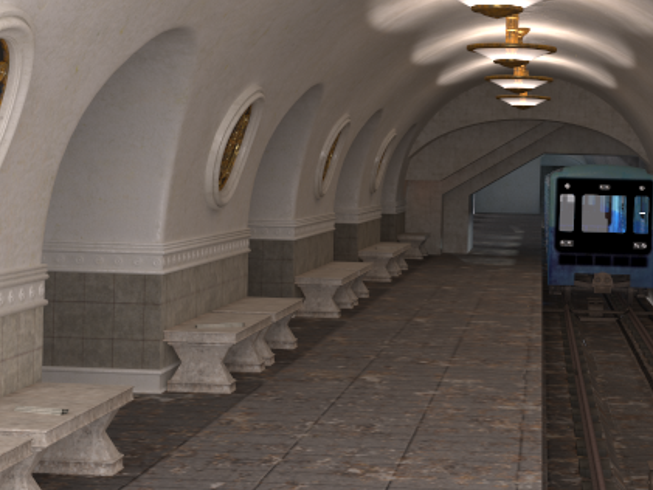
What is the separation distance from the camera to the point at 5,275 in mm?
8186

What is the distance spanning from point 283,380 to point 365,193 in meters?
12.0

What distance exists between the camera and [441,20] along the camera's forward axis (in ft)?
57.1

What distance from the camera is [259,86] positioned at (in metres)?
13.1

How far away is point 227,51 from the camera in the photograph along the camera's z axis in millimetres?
11300

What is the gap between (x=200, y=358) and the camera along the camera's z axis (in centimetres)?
1162

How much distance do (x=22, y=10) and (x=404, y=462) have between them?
3719 mm

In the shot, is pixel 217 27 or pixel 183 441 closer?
pixel 183 441

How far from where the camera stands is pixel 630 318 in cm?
2691

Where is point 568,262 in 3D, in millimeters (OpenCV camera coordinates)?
(4772, 359, 26890)

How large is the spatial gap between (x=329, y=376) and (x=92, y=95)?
453cm

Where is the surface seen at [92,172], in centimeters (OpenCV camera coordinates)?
(-190, -60, 1150)

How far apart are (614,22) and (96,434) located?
10053 millimetres

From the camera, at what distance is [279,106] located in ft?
47.6

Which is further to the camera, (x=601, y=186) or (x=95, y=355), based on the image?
(x=601, y=186)

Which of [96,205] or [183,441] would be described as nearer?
[183,441]

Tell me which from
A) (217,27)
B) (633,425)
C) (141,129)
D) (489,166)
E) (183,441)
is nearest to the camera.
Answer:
(183,441)

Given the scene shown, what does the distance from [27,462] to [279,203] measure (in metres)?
10.3

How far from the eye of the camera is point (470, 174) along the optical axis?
31.1m

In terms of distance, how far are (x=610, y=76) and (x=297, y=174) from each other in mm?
8224

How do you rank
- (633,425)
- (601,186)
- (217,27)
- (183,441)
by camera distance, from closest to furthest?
(183,441) < (217,27) < (633,425) < (601,186)

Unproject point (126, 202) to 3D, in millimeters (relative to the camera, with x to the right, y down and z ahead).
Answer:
(-1627, -356, 11505)

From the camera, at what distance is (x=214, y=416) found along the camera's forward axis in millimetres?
10500
